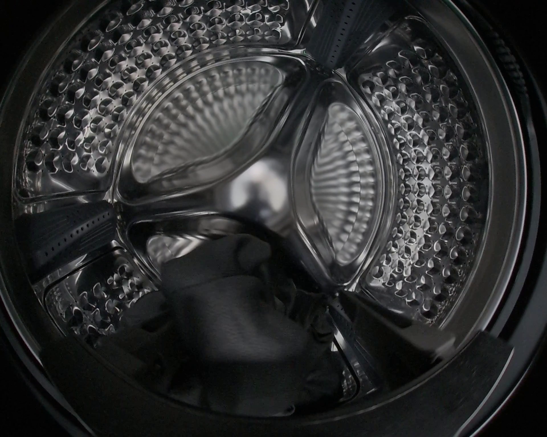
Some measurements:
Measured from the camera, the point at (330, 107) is 7.9 in away.
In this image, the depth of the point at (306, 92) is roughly 7.1 in.
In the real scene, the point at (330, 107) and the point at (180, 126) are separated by 9.6 in, point to point.
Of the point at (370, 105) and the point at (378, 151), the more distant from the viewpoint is the point at (378, 151).
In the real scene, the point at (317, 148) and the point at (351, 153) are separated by 3.3 in, point to point.
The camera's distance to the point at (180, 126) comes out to 7.3 in.
